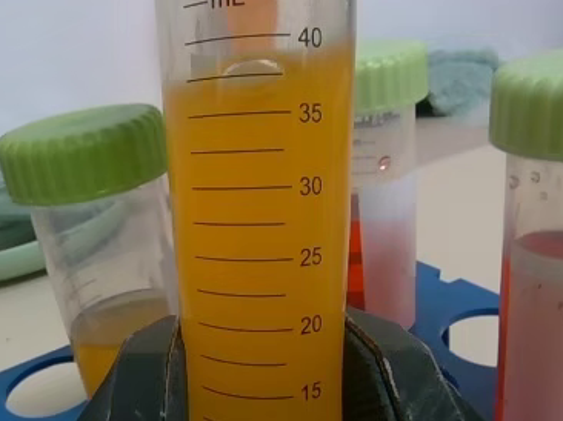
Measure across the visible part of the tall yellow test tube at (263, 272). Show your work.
Actual size: about 2.3 cm
Edge pixels: (179, 272), (345, 272)
Size in the image = 345 - 179 = 166 px
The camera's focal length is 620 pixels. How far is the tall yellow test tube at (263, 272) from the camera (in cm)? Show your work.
Distance = focal length * actual size / size in the image = 620 * 2.3 / 166 = 8.6 cm
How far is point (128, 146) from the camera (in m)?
0.122
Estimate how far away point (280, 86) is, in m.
0.075
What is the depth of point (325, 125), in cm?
7.7
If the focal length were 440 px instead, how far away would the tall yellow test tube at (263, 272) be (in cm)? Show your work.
Distance = focal length * actual size / size in the image = 440 * 2.3 / 166 = 6.1 cm
